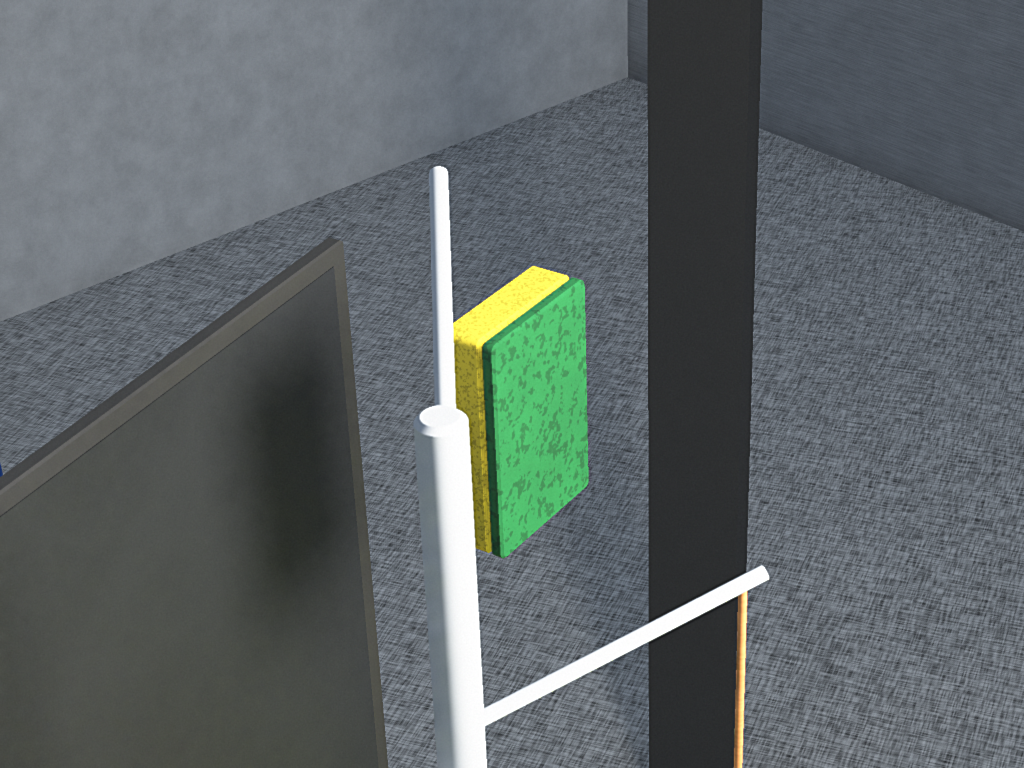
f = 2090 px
Measured point to point, the sponge at <523, 404> and point <819, 242> are 306.9 centimeters apart.
Point <545, 679> and the sponge at <523, 404> differ in depth, and the closer of them is point <545, 679>.
Of point <707, 427> and point <819, 242>, the lower depth value goes to point <707, 427>.
